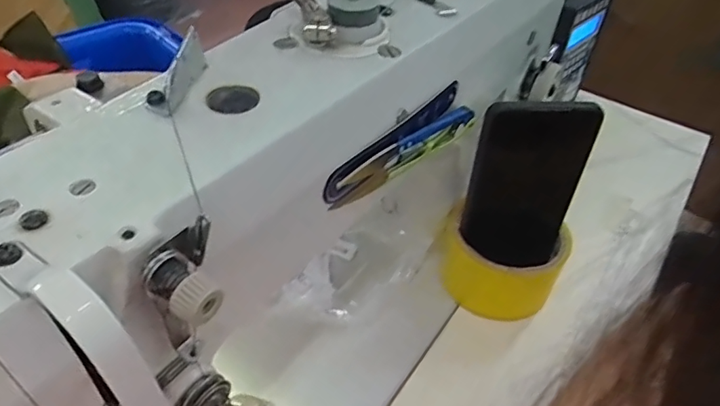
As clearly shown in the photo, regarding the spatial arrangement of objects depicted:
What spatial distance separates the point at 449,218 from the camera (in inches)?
15.71

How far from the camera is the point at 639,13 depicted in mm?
506

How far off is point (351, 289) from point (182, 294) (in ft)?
0.880

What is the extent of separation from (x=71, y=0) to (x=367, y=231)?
2.007 meters

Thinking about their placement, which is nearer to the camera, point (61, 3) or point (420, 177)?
point (420, 177)

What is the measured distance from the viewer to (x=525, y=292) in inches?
15.10

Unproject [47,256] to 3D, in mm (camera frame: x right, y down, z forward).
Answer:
(-90, 16, 152)

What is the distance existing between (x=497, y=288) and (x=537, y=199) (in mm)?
81

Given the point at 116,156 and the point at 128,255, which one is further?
the point at 116,156

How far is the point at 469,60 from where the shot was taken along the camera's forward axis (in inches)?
15.12

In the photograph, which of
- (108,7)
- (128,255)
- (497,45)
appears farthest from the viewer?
(108,7)

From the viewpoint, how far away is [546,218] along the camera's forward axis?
1.418 ft

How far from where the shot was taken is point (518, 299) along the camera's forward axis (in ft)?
1.272

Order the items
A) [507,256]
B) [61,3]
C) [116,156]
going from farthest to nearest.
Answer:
[61,3], [507,256], [116,156]

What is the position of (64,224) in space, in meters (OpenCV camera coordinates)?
(-0.091, 0.007, 0.162)

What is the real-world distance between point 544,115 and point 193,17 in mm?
2423

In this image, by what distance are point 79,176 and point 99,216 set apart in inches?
0.88

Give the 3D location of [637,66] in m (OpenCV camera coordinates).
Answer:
(0.345, -0.170, 0.653)

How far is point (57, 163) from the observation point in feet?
0.596

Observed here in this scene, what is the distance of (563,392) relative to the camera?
33.8 cm

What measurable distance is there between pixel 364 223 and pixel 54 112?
0.256 m

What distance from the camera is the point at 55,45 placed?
3.093 feet

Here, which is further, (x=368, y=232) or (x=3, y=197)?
(x=368, y=232)
